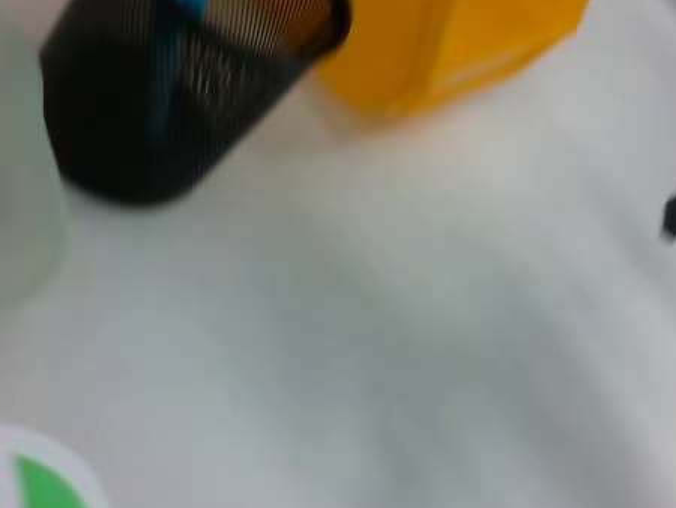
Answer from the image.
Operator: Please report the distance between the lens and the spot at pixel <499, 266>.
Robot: 46.6 centimeters
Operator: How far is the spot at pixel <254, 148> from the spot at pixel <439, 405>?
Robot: 13.8 centimeters
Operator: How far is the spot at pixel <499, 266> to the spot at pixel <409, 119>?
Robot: 8.8 centimeters
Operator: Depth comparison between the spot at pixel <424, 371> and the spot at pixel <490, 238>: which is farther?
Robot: the spot at pixel <490, 238>
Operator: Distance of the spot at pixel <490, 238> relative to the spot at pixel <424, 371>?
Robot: 10.0 centimeters
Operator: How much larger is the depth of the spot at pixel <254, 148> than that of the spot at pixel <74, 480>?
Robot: 29.4 centimeters
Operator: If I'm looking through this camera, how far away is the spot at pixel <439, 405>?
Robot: 39.9 centimeters
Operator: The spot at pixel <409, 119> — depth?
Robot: 47.7 centimeters
